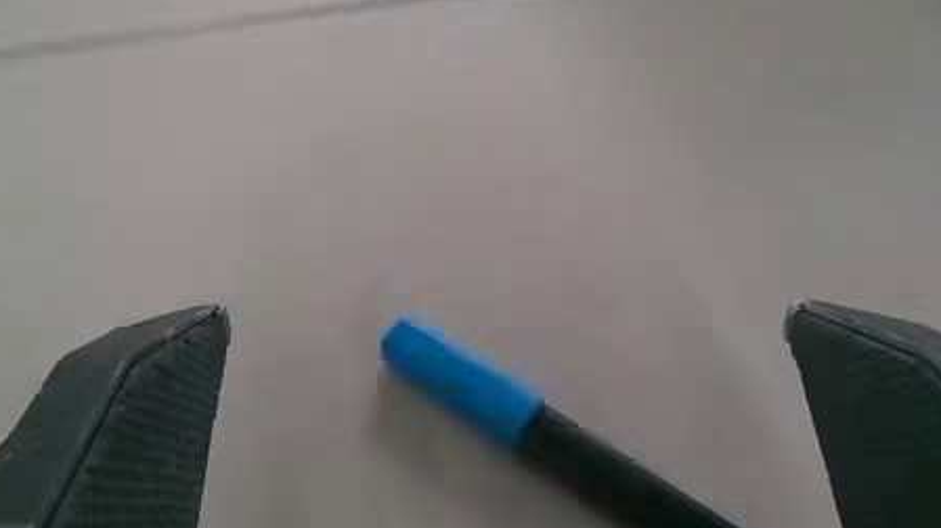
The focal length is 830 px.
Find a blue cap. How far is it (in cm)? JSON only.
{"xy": [462, 380], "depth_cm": 16.1}
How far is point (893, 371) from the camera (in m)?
0.077
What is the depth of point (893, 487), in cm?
7.6
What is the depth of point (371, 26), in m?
0.249
